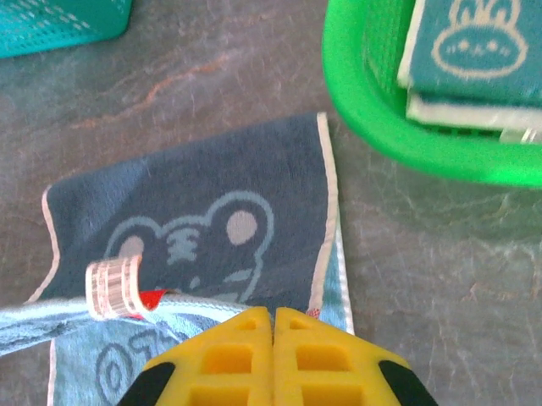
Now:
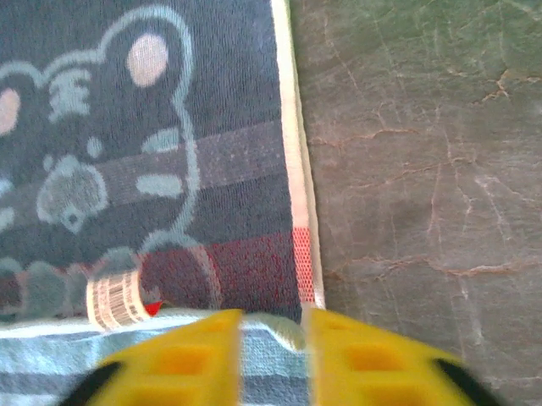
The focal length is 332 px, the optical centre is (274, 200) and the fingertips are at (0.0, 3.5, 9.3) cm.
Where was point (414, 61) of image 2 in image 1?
[418, 266]
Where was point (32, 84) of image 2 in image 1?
[153, 234]
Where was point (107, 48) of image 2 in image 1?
[213, 216]
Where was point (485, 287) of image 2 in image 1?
out of view
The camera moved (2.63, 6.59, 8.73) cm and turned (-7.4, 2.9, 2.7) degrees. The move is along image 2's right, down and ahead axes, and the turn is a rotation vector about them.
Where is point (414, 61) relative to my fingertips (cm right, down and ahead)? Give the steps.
Match in image 1: (418, 266)
Lens distortion: small
Corrected for the turn = (418, 266) rotated by (7.4, -2.9, -2.7) degrees = (398, 215)
Disparity in y = 215 − 61 = 154 px
Pixels from centre = 215 − 200 = 15 px
Depth = (focal length × move down − pixels from centre × move ahead) / disparity = (332 × 6.59 − 15 × 8.73) / 154 = (2187.88 − 130.95) / 154 = 2056.93 / 154 = 13.4 cm
Right of the camera = (x − centre x) × depth / focal length = (414 − 274) × 13.4 / 332 = 5.7 cm
Down from the camera = (y − centre y) × depth / focal length = (61 − 200) × 13.4 / 332 = -5.6 cm
Offset = (right, down, depth) − fingertips = (5.7, -5.6, 13.4) − (0.0, 3.5, 9.3) = (5.7, -9.1, 4.1) cm
Between the fingers? no
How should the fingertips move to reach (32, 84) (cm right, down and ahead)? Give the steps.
Match in image 1: (153, 234)
Lens distortion: small
Corrected for the turn = (153, 234) rotated by (7.4, -2.9, -2.7) degrees = (135, 197)
Disparity in y = 197 − 84 = 113 px
Pixels from centre = 197 − 200 = -3 px
Depth = (focal length × move down − pixels from centre × move ahead) / disparity = (332 × 6.59 − (-3) × 8.73) / 113 = (2187.88 − (-26.19)) / 113 = 2214.07 / 113 = 19.6 cm
Right of the camera ≈ -14.5 cm
Down from the camera ≈ -6.9 cm
Offset = (right, down, depth) − fingertips = (-14.5, -6.9, 19.6) − (0.0, 3.5, 9.3) = (-14.5, -10.4, 10.3) cm
Between the fingers? no
